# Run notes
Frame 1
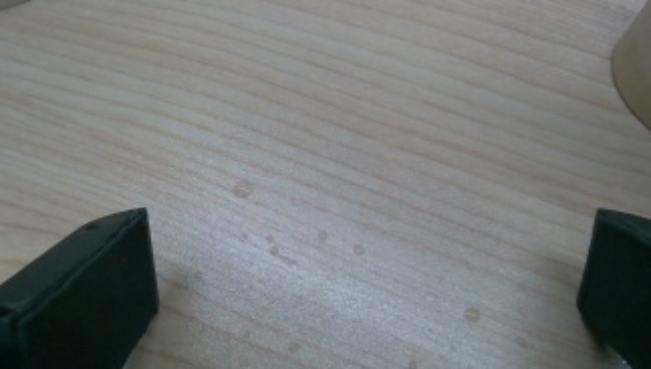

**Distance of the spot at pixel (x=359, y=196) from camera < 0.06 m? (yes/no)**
No.

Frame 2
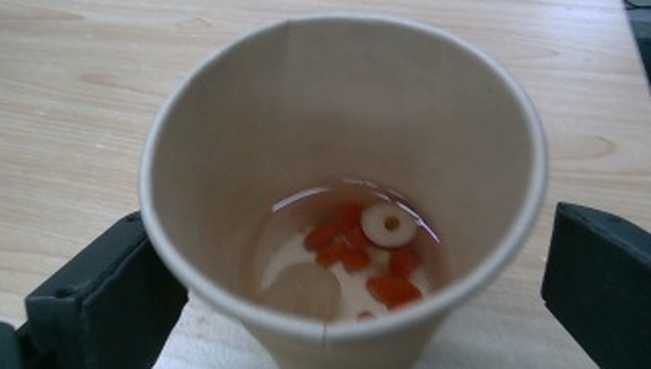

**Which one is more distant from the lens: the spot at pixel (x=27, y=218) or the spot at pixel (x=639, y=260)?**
The spot at pixel (x=27, y=218).

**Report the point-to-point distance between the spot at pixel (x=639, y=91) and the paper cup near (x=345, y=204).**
0.158 m.

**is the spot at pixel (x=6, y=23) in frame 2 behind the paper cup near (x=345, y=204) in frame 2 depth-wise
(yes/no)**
Yes.

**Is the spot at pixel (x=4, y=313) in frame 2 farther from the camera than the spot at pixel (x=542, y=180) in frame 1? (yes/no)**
Yes.

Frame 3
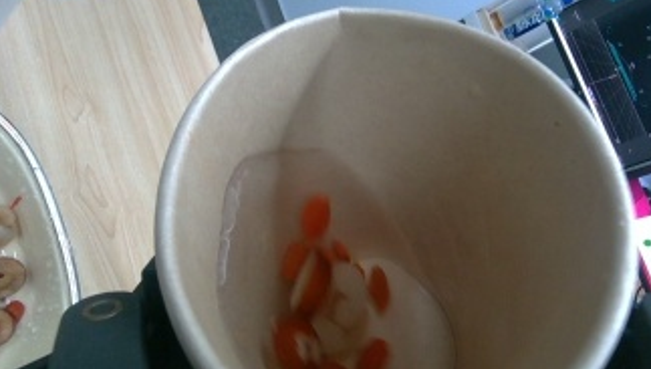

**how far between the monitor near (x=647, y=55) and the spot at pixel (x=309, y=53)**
1.782 m.

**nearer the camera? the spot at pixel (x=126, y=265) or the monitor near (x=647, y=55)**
The spot at pixel (x=126, y=265).

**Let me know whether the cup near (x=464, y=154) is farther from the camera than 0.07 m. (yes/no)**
Yes.

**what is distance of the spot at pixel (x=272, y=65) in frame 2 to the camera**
0.101 m.

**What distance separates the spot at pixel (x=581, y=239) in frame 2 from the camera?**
0.080 m.

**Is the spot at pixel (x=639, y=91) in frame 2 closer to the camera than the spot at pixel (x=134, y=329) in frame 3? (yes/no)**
No.

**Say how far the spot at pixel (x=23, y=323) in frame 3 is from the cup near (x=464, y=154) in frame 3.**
0.195 m.

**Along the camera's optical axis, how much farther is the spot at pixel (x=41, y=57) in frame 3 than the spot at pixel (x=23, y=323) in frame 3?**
0.164 m.

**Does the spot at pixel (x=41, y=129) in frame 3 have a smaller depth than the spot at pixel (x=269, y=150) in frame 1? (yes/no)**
No.

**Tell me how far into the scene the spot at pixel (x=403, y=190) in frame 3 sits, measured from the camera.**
0.138 m.

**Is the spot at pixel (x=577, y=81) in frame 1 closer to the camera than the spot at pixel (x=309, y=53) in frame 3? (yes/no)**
No.

